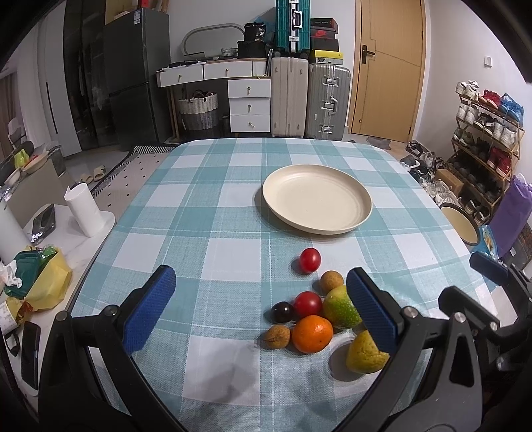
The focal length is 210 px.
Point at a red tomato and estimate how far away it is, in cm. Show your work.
Location: (310, 260)
Endpoints: (302, 273), (316, 249)
Size in pixels = √((316 − 302)² + (273 − 249)²) = 28 px
Real size ≈ 3.6 cm
Depth = focal length × real size ÷ size in pixels = 210 × 3.6 ÷ 28 = 27.0 cm
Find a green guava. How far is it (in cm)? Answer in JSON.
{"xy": [340, 305], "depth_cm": 17.9}
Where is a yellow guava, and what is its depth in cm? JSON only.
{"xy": [365, 352], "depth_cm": 13.5}
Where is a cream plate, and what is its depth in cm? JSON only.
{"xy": [317, 203], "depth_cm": 37.5}
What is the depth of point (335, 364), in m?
0.164
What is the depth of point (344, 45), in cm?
167.1
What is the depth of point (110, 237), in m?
0.302
